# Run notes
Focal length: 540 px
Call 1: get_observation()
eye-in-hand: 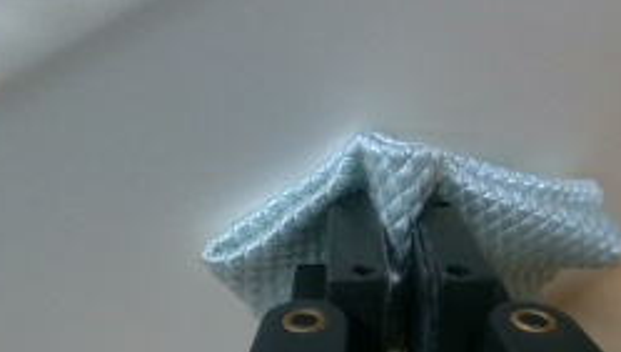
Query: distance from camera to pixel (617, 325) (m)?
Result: 0.148 meters
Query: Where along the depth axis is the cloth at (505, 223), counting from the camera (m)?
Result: 0.103 meters
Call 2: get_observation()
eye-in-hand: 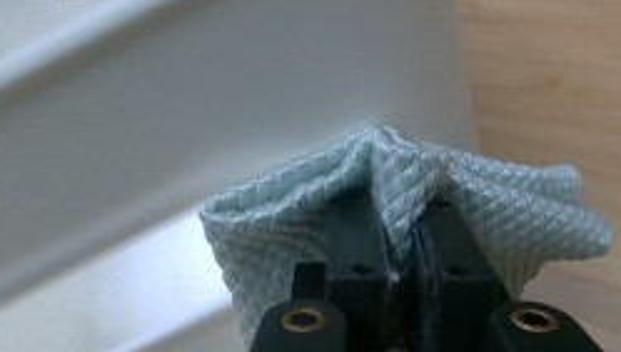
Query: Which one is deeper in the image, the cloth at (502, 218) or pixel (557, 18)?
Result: pixel (557, 18)
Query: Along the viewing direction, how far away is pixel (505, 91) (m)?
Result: 0.262 meters
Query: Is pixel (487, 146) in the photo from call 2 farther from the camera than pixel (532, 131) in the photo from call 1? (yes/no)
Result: yes
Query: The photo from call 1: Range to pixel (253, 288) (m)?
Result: 0.109 meters
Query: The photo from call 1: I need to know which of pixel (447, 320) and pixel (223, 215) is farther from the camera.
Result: pixel (223, 215)
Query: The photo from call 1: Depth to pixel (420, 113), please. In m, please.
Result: 0.107 meters
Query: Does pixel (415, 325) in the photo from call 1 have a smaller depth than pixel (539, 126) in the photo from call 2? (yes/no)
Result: yes
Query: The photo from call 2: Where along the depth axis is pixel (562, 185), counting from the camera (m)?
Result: 0.122 meters
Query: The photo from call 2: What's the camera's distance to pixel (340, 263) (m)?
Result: 0.079 meters
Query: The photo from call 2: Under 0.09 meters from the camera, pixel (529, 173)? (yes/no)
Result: no
